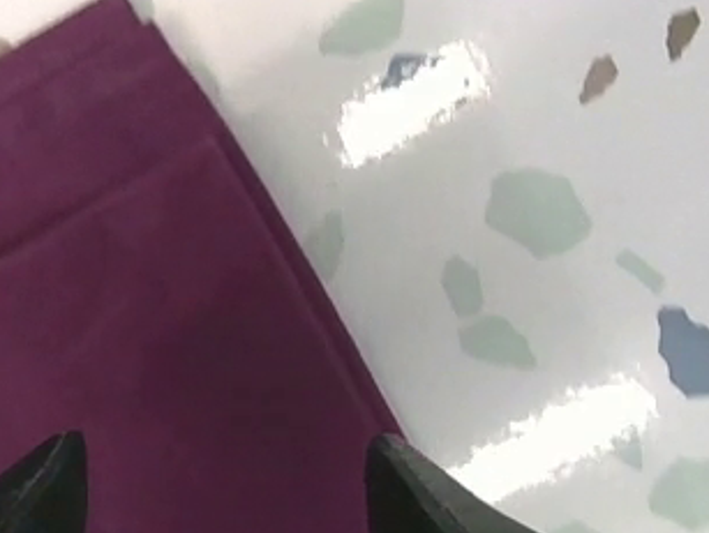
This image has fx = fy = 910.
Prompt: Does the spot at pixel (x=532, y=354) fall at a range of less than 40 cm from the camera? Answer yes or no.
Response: Yes

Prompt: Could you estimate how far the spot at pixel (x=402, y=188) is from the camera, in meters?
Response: 0.173

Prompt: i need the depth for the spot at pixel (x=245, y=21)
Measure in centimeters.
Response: 16.7

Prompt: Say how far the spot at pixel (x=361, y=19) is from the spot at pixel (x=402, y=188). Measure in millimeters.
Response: 31

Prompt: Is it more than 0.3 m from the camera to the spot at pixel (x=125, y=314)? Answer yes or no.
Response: No

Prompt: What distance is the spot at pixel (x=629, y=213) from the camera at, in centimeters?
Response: 17.8

